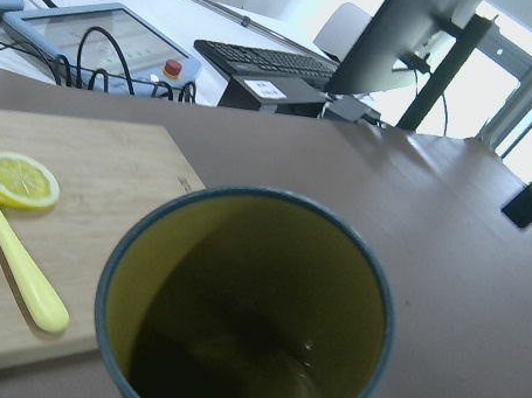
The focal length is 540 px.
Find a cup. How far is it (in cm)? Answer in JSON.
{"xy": [297, 337], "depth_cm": 18.2}
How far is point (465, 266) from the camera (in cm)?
74.2
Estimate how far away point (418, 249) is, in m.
0.712
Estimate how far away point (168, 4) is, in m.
1.264
